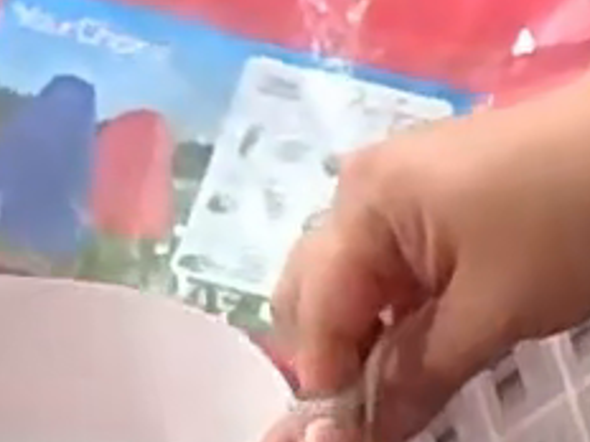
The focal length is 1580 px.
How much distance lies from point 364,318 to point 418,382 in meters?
0.029

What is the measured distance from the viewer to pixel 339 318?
1.303 feet

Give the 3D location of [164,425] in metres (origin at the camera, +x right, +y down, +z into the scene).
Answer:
(-0.039, 0.062, 0.484)

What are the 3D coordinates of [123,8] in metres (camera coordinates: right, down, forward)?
(-0.063, -0.078, 0.596)

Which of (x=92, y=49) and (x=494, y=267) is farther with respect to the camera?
(x=92, y=49)

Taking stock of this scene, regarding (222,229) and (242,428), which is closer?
(242,428)

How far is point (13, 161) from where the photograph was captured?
0.578 meters

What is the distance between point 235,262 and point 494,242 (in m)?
0.178

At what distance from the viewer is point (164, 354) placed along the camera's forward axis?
47.7cm

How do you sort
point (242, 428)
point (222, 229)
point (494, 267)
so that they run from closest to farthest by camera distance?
point (494, 267)
point (242, 428)
point (222, 229)

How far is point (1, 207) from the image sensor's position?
0.569 m

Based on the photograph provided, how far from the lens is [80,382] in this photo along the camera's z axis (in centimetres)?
49.0

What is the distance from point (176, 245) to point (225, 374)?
105mm

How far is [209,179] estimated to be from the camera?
570mm

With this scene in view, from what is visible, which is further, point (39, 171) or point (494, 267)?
point (39, 171)

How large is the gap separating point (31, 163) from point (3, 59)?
44 mm

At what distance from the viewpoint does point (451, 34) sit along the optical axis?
22.37 inches

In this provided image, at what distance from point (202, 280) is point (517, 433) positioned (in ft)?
0.441

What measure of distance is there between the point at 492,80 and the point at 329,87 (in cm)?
5.9

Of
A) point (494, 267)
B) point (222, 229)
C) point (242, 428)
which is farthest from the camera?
point (222, 229)

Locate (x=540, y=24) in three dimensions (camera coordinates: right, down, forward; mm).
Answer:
(88, -71, 567)

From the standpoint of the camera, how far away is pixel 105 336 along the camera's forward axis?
18.99 inches

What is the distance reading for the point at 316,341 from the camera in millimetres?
397
